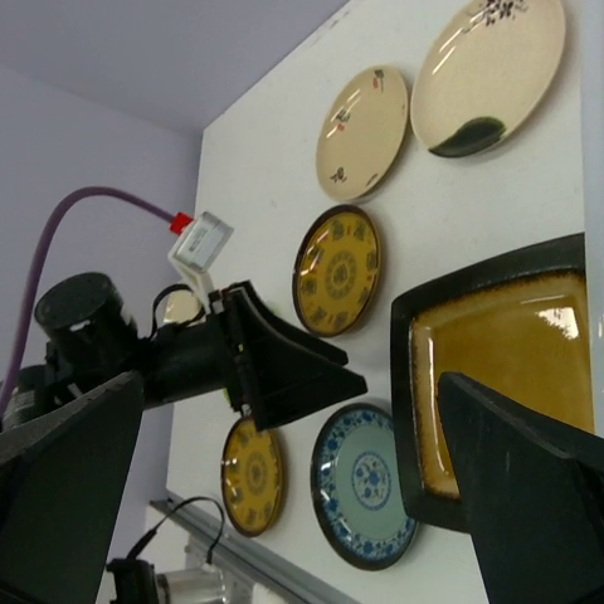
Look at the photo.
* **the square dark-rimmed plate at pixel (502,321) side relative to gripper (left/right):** Right.
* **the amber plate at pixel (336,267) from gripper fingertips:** 42.4 centimetres.
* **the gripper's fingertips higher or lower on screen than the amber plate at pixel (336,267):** Lower.
